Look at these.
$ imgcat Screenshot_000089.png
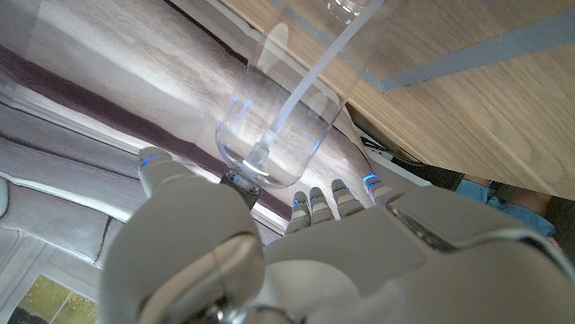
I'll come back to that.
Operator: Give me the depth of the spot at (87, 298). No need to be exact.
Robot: 46 cm
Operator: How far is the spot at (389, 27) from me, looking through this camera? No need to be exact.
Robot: 16 cm
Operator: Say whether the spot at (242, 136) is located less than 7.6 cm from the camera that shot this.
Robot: no
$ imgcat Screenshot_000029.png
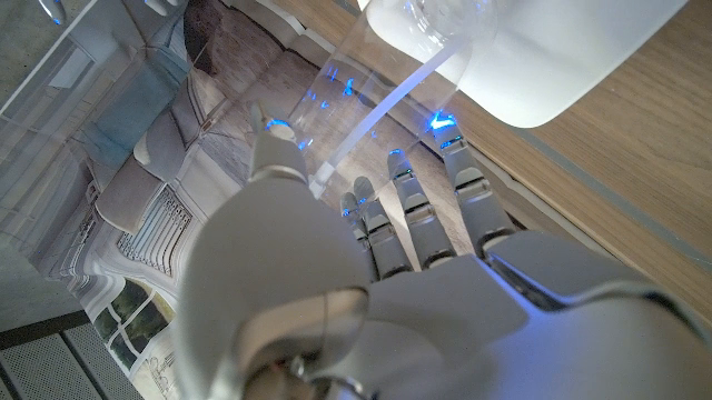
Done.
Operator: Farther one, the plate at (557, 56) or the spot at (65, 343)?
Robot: the spot at (65, 343)
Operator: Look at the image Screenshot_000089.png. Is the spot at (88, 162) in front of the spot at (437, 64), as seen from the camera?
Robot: no
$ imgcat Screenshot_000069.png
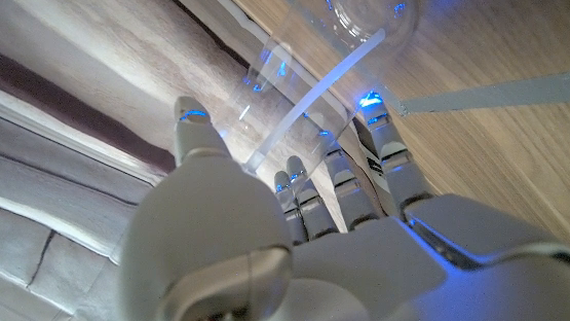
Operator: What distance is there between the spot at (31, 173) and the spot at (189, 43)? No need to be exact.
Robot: 28 cm
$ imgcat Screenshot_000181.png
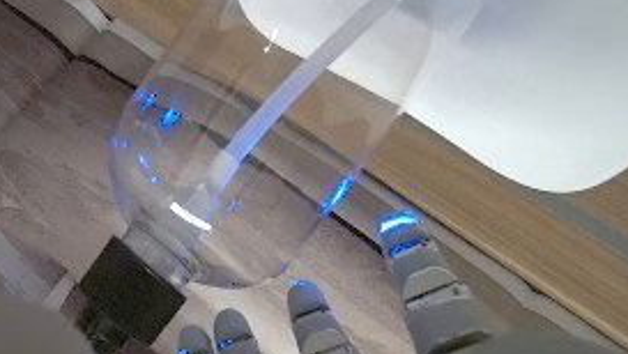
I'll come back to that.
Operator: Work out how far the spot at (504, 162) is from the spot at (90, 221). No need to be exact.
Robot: 31 cm
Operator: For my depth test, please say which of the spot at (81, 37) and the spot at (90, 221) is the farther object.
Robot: the spot at (81, 37)
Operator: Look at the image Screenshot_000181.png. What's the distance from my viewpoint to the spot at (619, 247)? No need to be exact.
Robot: 34 cm
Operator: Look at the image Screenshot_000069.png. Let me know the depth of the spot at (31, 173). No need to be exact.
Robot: 31 cm
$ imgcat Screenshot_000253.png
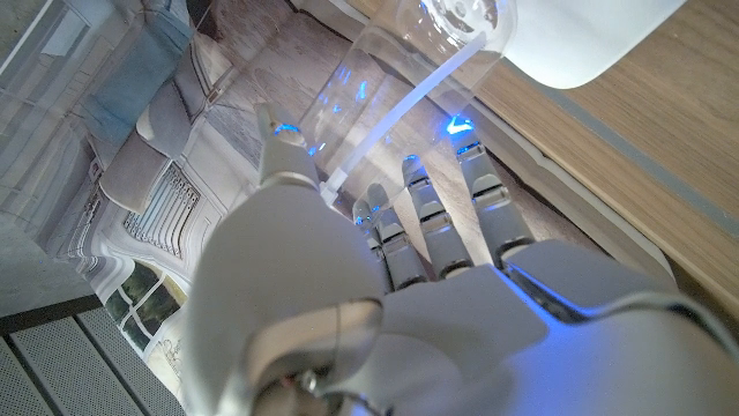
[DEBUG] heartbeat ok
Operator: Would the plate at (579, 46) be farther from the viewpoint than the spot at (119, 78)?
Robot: no
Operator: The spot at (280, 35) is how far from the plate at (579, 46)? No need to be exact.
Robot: 44 cm
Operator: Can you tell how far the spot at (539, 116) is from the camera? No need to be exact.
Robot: 30 cm
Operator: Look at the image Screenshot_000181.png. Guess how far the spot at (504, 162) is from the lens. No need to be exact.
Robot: 29 cm
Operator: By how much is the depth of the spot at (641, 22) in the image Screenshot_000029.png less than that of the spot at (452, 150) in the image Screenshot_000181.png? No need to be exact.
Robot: 25 cm
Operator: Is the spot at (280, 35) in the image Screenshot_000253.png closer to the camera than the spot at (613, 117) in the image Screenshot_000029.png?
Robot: no
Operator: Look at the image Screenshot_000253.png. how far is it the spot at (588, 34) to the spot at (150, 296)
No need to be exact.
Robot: 89 cm
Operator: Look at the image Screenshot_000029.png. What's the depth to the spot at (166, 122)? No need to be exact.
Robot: 52 cm
